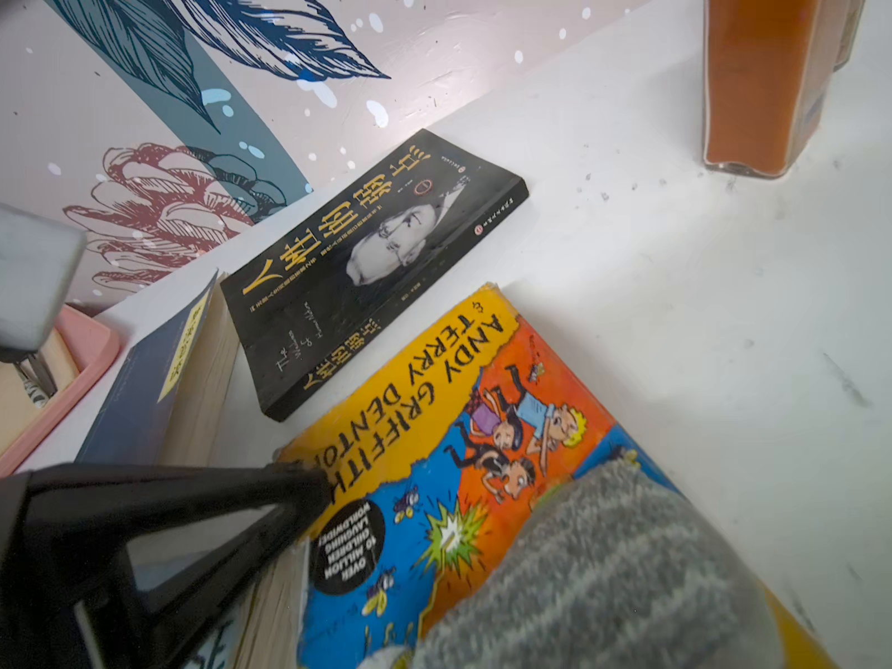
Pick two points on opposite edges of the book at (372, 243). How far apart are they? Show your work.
Actual size ≈ 19.2 cm
Endpoints: (247, 356), (472, 155)
Size in the image = √((472 − 247)² + (356 − 155)²) = 302 px
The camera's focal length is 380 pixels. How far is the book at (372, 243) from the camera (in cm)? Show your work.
Distance from the camera = focal length × actual size / size in the image = 380 × 19.2 / 302 = 24.2 cm
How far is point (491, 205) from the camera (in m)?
0.224
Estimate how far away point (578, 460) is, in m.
0.114
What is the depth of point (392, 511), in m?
0.126
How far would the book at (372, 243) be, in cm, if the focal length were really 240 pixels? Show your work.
Distance from the camera = focal length × actual size / size in the image = 240 × 19.2 / 302 = 15.3 cm
